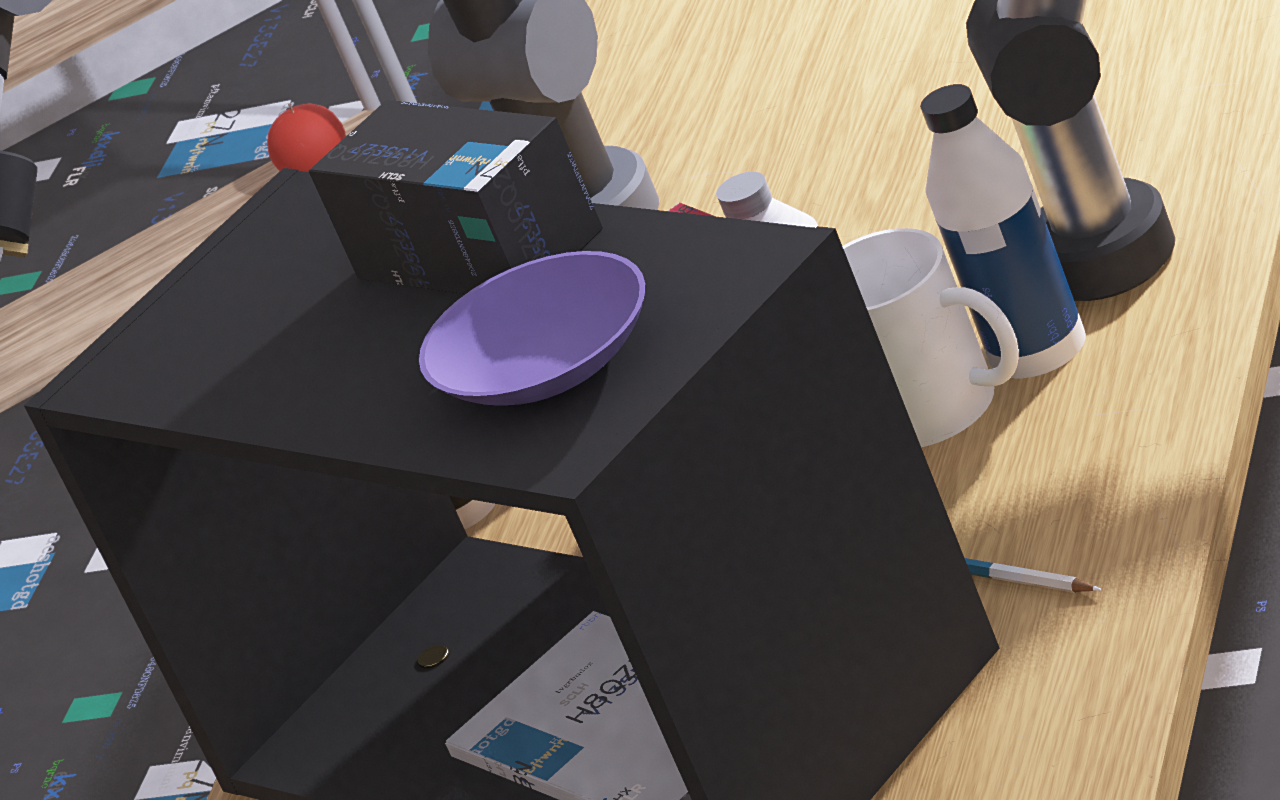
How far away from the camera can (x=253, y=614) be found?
251.7 cm

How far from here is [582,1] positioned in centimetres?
283.0

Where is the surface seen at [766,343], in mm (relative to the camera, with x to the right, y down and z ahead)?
(62, -28, 2216)

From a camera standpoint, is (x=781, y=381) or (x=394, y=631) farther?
(x=394, y=631)

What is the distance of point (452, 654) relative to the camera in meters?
2.54

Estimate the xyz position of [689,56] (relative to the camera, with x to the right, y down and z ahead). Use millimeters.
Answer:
(34, -234, 3061)

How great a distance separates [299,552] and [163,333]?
7.54 inches

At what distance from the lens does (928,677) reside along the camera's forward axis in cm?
234.2

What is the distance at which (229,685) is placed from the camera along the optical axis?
8.232ft

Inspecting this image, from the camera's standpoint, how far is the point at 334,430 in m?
2.26

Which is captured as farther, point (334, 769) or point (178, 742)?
point (178, 742)

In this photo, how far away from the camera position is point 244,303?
2.40 m

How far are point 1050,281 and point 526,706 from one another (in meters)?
0.39

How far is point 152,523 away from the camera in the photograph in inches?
96.57

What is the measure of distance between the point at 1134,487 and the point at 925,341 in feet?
0.51

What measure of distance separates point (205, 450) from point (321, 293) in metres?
0.12

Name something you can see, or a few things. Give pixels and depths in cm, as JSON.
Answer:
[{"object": "bowl", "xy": [534, 329], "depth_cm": 226.0}, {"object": "mug", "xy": [929, 330], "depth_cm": 253.3}]

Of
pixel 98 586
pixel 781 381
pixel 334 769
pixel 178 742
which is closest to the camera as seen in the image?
pixel 781 381
